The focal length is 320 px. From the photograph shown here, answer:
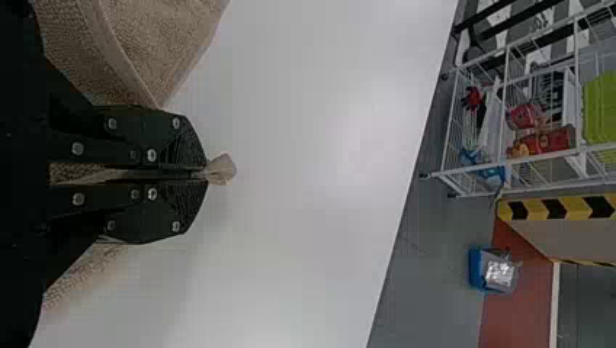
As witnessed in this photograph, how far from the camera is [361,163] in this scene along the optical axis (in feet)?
1.033

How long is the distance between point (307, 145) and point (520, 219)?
6.935 feet

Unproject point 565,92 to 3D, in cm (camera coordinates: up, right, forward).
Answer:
(42.6, 133.5, 164.7)

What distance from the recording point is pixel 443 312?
1598 millimetres

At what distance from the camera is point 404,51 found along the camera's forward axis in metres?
0.384

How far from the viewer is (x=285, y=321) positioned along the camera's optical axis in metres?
0.247

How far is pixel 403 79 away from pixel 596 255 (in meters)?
2.440

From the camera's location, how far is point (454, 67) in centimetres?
198.0

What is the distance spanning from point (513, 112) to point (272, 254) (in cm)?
151.6

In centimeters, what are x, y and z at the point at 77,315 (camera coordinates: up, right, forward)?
(-8.4, -13.9, 18.4)

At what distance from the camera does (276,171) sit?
0.877 feet

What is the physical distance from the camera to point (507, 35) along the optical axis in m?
2.444

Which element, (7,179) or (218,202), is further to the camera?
(218,202)

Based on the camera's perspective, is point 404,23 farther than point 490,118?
No

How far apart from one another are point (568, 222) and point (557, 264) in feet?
2.872

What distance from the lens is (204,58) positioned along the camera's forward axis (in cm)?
25.2

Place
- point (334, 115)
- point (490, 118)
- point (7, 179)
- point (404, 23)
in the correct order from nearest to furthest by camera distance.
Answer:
point (7, 179), point (334, 115), point (404, 23), point (490, 118)

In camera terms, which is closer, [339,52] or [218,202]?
[218,202]

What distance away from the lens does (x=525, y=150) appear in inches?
53.04

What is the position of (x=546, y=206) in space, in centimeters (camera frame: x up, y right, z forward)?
(-19.5, 134.3, 179.2)

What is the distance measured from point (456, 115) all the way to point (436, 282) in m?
0.934

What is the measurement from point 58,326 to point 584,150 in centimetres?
143.5

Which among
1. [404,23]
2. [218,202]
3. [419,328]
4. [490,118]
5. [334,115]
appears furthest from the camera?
[490,118]
